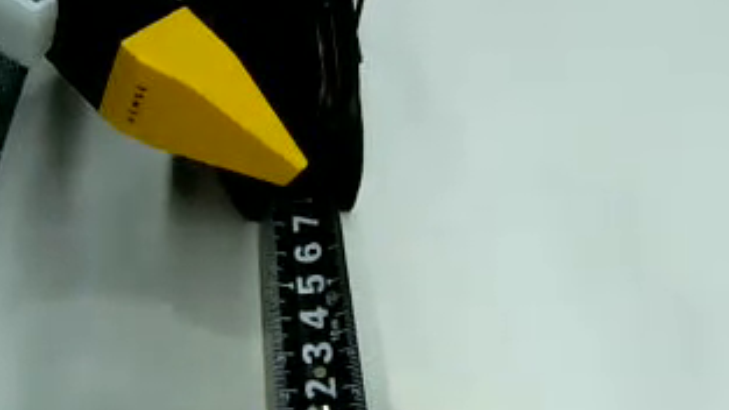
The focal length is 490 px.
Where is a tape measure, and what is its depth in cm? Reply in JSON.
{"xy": [317, 404], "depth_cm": 10.9}
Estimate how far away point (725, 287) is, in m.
0.132
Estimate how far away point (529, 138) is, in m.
0.169
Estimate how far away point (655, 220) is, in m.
0.148
